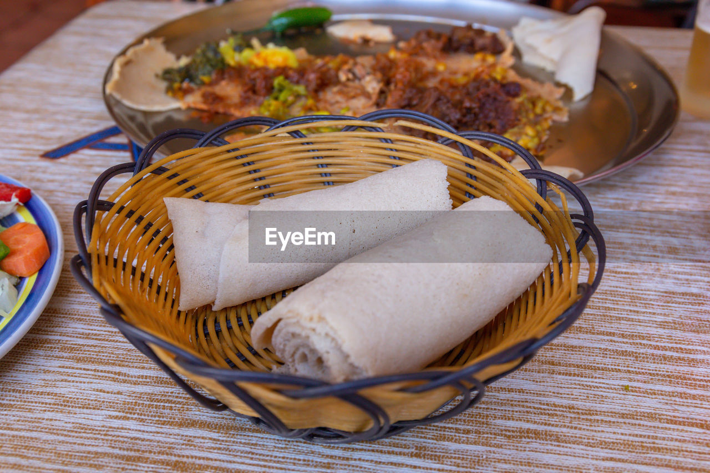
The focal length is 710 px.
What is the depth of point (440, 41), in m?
0.64
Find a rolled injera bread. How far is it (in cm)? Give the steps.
Pixel: (407, 297)
Endpoints: (255, 346), (541, 235)
Size in the image = sqrt((541 - 255)^2 + (346 - 235)^2) = 307 px
Real size: about 12.7 cm
Distance = focal length * real size / size in the image = 710 * 12.7 / 307 = 29.4 cm
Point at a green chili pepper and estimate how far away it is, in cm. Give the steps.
Pixel: (297, 19)
Endpoints: (261, 28), (330, 12)
Size in the image = sqrt((330 - 261)^2 + (28 - 12)^2) = 71 px
Real size: about 6.8 cm
Distance = focal length * real size / size in the image = 710 * 6.8 / 71 = 68.0 cm
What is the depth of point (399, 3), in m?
0.72
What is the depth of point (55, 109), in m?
0.55
